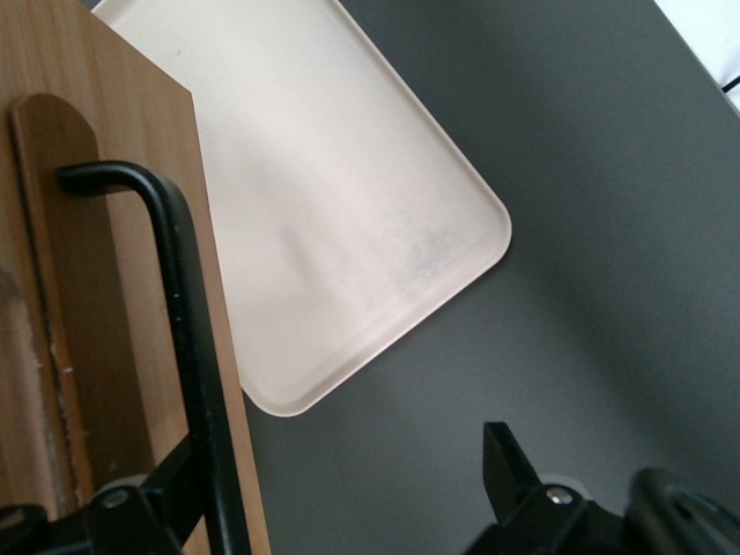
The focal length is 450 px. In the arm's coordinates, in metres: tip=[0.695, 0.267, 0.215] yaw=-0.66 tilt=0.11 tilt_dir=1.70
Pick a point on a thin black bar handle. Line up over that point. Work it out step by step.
Thin black bar handle: at (98, 178)
Where the gripper would land: (386, 326)
Offset right in the picture: about -0.064 m
Offset up in the picture: about 0.084 m
Picture right, in the arm's axes = (cos(yaw), sin(yaw)) = (cos(-0.66), sin(-0.66)) = (0.790, -0.613)
Picture up, in the arm's axes = (-sin(yaw), cos(yaw)) = (0.613, 0.790)
Move = offset right * picture right + offset up * picture up = -0.064 * (0.790, -0.613) + 0.084 * (0.613, 0.790) = (0.001, 0.106) m
Target = tip + move = (0.695, 0.267) + (0.001, 0.106) = (0.696, 0.373) m
Distance to move = sqrt(0.001^2 + 0.106^2) = 0.106 m
Lined up before the move (within 0.02 m)? 0.106 >= 0.02, so no
